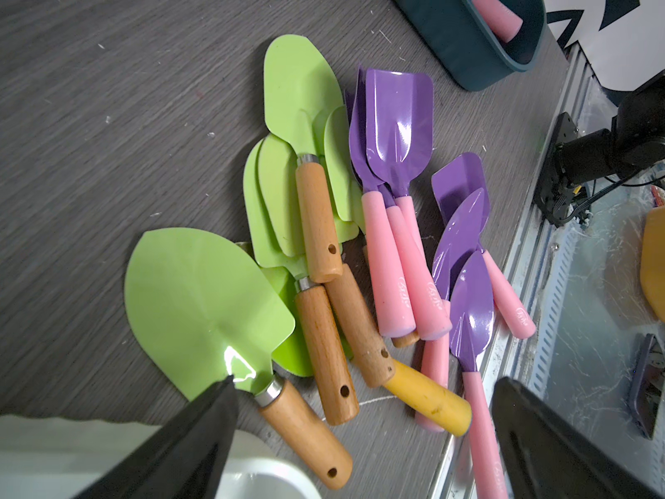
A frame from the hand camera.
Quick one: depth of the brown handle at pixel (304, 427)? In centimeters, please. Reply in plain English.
The brown handle at pixel (304, 427) sits 17 cm from the camera.
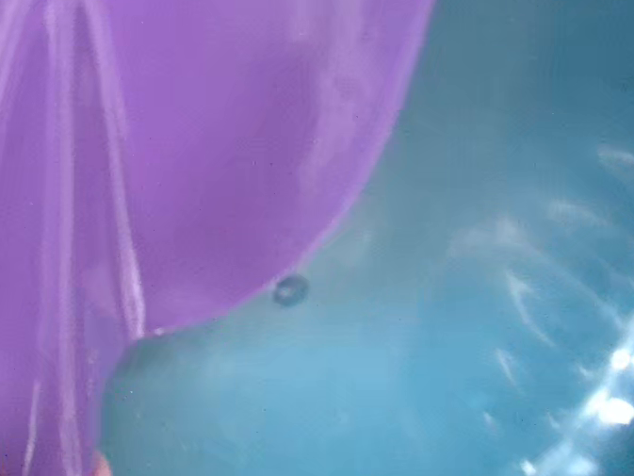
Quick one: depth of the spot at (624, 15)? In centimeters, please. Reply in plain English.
The spot at (624, 15) sits 11 cm from the camera.
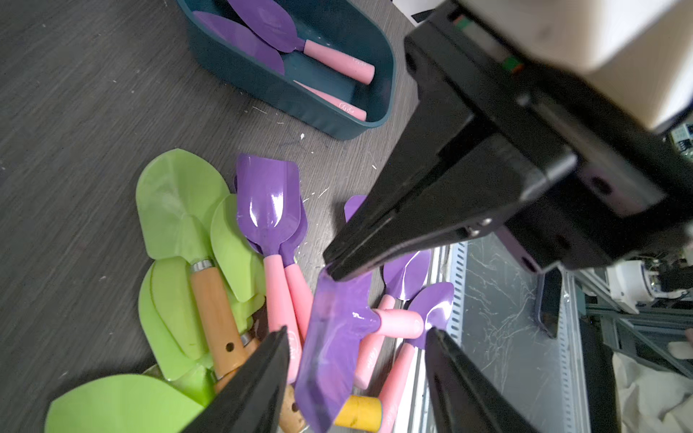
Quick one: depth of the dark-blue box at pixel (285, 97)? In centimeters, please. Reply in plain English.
The dark-blue box at pixel (285, 97) sits 27 cm from the camera.
